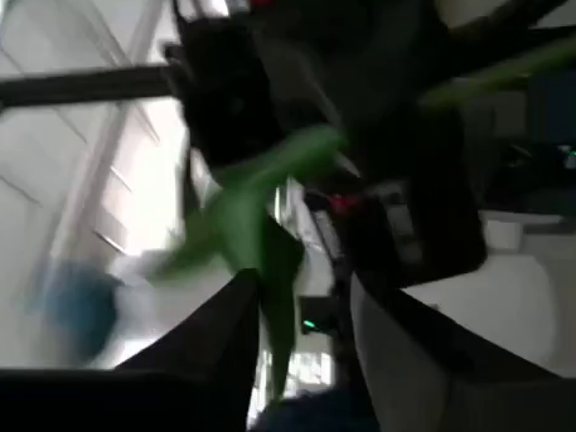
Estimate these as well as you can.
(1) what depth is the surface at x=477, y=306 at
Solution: About 2.21 m
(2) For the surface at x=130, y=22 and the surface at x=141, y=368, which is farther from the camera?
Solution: The surface at x=130, y=22
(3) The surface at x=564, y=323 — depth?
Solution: About 2.14 m
